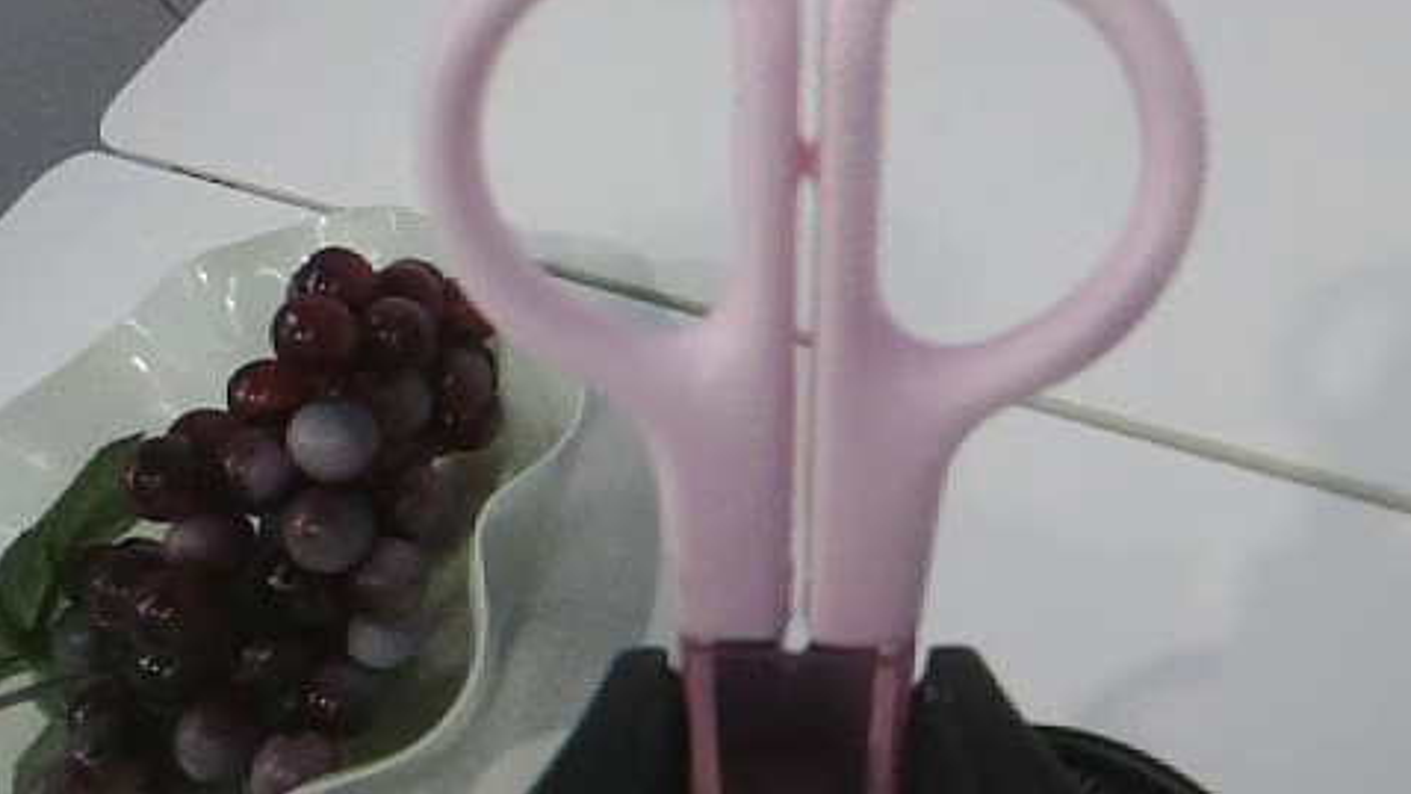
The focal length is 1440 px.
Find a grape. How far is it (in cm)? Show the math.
Position in the image: (335, 435)
Opposite edges: (333, 402), (333, 479)
Size in pixels = 479 - 402 = 77 px
Actual size ~ 1.6 cm
Distance from the camera = focal length * actual size / size in pixels = 1440 * 1.6 / 77 = 29.9 cm
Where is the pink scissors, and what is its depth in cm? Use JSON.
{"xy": [801, 736], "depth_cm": 10.5}
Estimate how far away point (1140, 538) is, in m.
0.31
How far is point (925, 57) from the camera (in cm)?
44.0
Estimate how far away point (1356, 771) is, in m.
0.26
